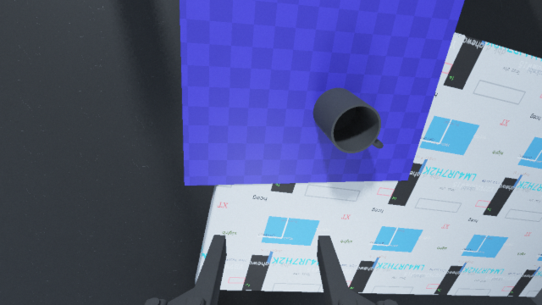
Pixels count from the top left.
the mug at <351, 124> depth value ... 0.49 meters
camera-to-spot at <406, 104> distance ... 0.51 meters
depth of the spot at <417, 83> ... 0.50 meters
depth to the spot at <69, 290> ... 1.44 meters
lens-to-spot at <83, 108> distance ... 1.11 meters
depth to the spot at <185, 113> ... 0.45 meters
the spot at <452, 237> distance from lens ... 0.67 meters
